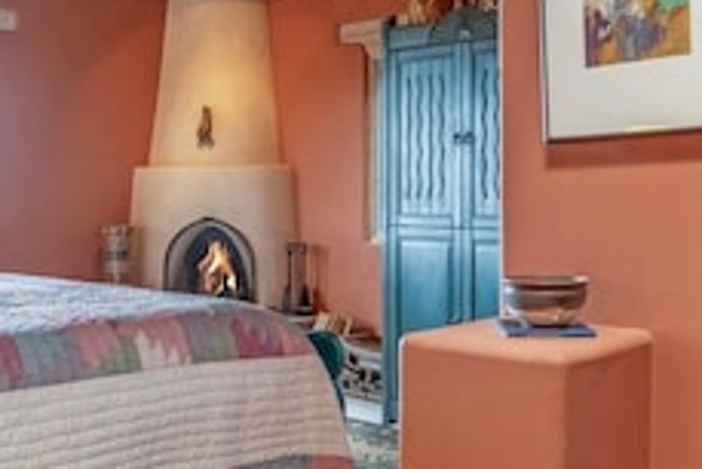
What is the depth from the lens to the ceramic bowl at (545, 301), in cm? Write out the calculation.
Edges: (501, 299), (587, 299)
Real size across the view ≈ 14.7 cm
Apparent size = 587 − 501 = 86 px
Focal length ≈ 930 px
Distance = focal length × real size / apparent size = 930 × 14.7 / 86 = 159.0 cm
